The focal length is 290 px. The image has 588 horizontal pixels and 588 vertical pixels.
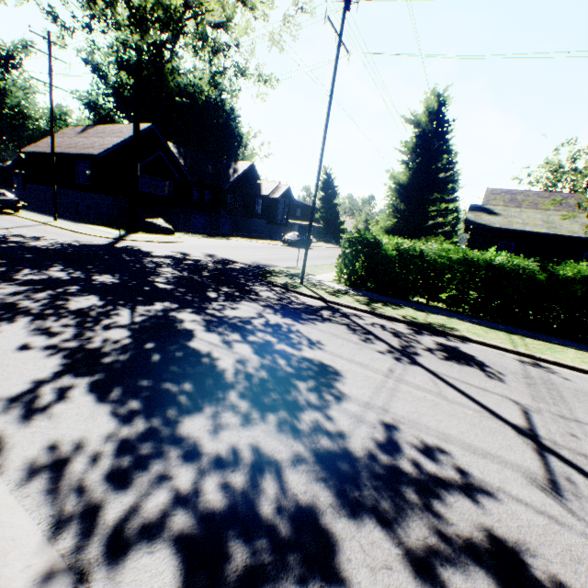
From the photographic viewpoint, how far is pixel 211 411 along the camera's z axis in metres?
3.69

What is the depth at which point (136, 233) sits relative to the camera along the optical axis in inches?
867

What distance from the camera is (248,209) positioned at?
43.8m

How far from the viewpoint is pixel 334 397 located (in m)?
4.42

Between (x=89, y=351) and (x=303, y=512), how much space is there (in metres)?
4.09

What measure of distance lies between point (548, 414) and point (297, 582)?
5.09 meters

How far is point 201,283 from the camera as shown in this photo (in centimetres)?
1012

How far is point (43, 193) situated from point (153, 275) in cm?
3394

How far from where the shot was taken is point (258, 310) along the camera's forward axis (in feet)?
26.8

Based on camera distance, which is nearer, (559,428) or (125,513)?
(125,513)

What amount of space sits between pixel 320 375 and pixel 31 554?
3781mm

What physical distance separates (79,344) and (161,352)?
1.32m

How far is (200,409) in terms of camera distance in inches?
145

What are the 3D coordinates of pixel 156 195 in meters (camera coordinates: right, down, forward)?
(-14.69, -10.56, 31.44)

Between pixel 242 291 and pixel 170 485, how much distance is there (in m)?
7.49

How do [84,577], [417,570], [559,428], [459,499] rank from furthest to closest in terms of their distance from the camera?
[559,428] > [459,499] > [417,570] > [84,577]

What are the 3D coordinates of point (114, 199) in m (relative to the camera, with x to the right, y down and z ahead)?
(-10.81, -5.67, 17.69)

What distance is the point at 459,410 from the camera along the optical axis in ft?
15.1

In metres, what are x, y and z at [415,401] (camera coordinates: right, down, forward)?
(1.92, 1.71, 4.64)

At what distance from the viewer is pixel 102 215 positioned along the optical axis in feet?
93.0

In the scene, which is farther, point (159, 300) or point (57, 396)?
point (159, 300)

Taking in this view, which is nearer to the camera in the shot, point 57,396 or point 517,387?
point 57,396

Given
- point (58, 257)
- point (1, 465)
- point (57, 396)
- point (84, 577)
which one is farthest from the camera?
point (58, 257)
